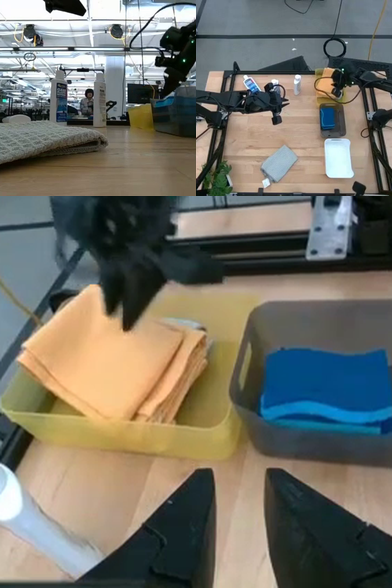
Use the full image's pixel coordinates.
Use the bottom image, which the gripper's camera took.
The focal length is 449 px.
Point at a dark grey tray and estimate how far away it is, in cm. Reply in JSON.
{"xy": [364, 439], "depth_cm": 36.9}
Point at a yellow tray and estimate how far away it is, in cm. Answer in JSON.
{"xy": [109, 432], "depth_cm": 44.3}
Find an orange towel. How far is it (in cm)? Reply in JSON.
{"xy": [116, 359], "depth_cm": 47.4}
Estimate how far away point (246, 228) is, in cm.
68.2
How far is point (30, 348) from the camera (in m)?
0.484
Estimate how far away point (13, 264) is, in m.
2.705
